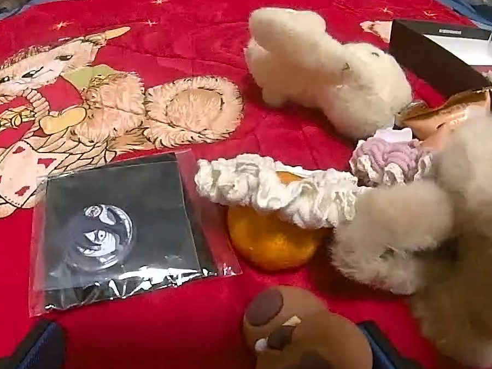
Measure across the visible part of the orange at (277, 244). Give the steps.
Real span ≈ 3.4 cm
Endpoints: (227, 227), (313, 256)
Span in the image = sqrt((313 - 227)^2 + (256 - 227)^2) = 91 px
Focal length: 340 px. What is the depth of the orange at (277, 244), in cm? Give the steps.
Depth = focal length * real span / span in the image = 340 * 3.4 / 91 = 12.7 cm
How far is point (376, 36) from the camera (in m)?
0.305
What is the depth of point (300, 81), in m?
0.169
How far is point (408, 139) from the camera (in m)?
0.147
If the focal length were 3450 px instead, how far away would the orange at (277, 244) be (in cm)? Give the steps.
Depth = focal length * real span / span in the image = 3450 * 3.4 / 91 = 128.9 cm
